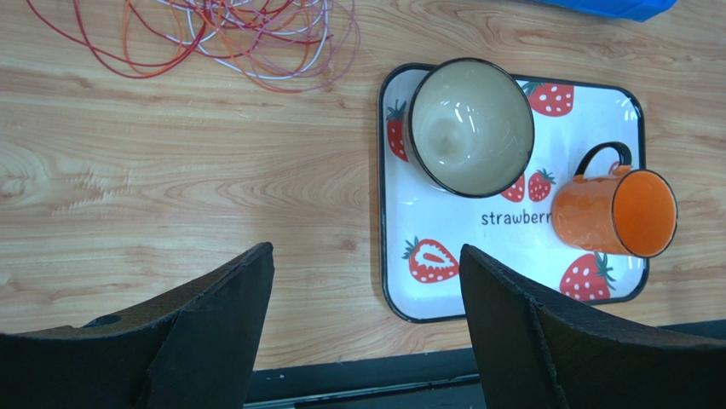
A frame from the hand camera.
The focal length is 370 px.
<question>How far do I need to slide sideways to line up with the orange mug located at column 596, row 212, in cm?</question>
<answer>23.1 cm right</answer>
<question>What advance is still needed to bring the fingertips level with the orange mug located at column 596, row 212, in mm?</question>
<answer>155 mm</answer>
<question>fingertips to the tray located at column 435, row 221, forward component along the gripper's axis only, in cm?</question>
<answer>16.0 cm</answer>
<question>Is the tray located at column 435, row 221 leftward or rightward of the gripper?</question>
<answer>right</answer>
